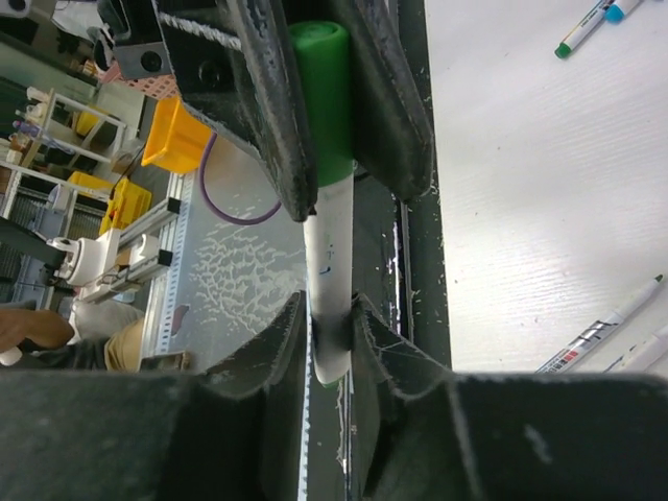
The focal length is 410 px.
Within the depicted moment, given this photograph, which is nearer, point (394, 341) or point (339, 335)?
point (394, 341)

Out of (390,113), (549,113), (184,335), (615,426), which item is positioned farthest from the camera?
(184,335)

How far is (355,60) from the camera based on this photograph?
2.88 inches

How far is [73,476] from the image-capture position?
0.03 m

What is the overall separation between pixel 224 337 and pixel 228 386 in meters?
0.52

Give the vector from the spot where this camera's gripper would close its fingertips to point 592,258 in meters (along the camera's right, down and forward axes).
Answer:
(0.176, -0.012, 0.122)

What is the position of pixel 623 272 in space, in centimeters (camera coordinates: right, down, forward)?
(18.5, 1.3, 25.7)

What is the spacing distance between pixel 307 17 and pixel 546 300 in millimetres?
266

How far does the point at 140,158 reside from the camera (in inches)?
154.14

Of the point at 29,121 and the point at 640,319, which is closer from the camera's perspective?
the point at 640,319

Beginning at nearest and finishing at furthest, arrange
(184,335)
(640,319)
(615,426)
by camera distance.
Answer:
1. (615,426)
2. (640,319)
3. (184,335)

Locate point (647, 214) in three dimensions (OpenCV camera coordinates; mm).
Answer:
(200, -24, 256)

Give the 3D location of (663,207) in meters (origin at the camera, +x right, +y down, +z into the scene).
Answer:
(0.206, -0.028, 0.252)

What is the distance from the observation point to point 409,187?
0.230ft

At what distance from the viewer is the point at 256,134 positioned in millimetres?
91

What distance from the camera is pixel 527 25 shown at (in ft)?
1.16

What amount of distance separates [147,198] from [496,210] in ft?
11.62

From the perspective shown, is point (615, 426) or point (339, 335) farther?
point (339, 335)

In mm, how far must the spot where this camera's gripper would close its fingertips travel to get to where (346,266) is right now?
36

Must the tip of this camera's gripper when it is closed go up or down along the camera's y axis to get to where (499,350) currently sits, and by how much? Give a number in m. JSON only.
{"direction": "down", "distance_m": 0.056}

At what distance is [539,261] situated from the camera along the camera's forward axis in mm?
296

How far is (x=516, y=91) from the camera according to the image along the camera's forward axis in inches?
13.63

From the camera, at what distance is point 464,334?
322mm

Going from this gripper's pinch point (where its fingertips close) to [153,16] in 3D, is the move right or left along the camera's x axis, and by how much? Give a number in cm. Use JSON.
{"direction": "left", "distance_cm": 5.5}

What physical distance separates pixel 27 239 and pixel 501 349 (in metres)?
0.91

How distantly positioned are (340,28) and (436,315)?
0.32 metres

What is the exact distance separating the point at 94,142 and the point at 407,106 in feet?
16.60
